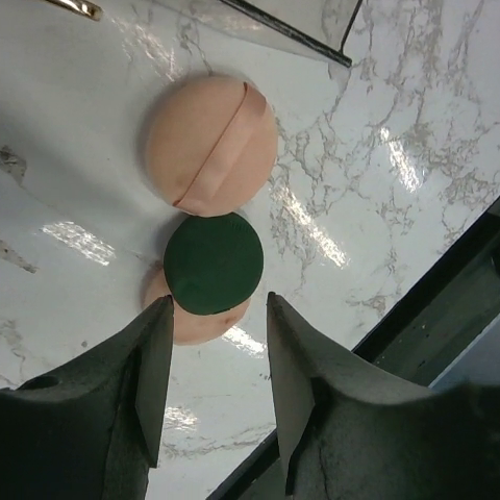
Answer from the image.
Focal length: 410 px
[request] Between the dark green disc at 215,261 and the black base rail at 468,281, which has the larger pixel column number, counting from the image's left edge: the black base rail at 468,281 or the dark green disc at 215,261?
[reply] The black base rail.
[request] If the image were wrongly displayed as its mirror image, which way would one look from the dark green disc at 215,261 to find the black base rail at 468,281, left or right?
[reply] Left.
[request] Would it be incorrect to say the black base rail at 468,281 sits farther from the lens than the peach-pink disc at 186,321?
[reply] No.
